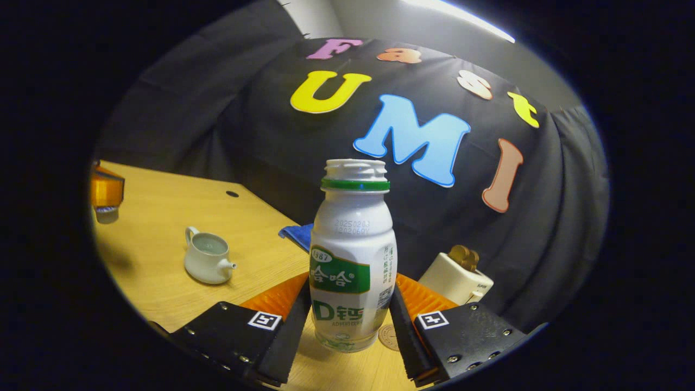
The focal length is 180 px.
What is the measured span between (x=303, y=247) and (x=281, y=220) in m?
0.185

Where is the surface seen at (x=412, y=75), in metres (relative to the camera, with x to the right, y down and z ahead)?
(0.276, -0.603, 0.522)

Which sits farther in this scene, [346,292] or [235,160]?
[235,160]

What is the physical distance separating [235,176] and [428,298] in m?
0.826

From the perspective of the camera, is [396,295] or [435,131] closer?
[396,295]

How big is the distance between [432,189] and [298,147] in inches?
18.72

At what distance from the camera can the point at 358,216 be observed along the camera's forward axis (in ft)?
0.271

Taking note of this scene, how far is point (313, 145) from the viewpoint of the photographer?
567mm

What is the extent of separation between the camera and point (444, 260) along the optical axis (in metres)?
0.389

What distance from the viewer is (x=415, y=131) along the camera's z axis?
49.0 centimetres

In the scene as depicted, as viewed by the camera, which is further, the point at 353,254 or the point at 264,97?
the point at 264,97

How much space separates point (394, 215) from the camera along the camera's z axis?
0.516 metres

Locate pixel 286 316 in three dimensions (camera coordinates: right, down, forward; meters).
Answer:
(-0.033, 0.070, 0.068)

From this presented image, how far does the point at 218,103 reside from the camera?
482 millimetres

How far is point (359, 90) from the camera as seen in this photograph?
1.776 ft

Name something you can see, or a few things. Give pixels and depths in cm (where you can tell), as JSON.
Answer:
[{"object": "white bottle", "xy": [353, 255], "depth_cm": 7.6}, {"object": "pale teapot", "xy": [208, 262], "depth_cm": 16.3}, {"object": "round tan coaster", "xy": [387, 337]}]

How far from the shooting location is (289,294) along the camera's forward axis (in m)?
0.091

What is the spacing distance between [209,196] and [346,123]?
557 millimetres
